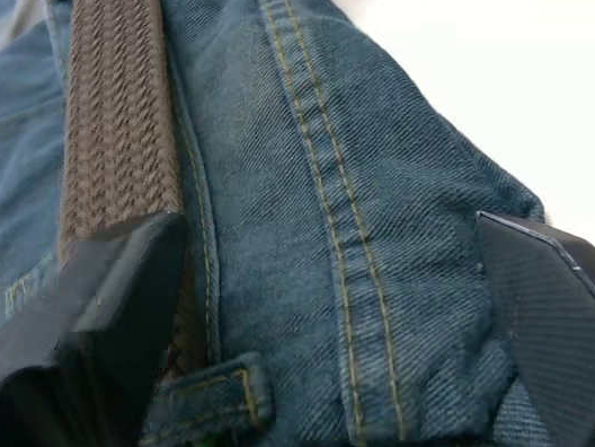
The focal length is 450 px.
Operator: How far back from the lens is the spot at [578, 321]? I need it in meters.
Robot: 0.060
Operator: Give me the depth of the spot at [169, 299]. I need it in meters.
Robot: 0.073
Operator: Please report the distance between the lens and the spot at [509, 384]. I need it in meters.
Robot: 0.078
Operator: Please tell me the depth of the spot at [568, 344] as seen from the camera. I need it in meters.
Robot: 0.062
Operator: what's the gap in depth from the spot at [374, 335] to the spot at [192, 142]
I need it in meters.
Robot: 0.038
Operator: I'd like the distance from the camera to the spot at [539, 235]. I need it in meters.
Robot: 0.069
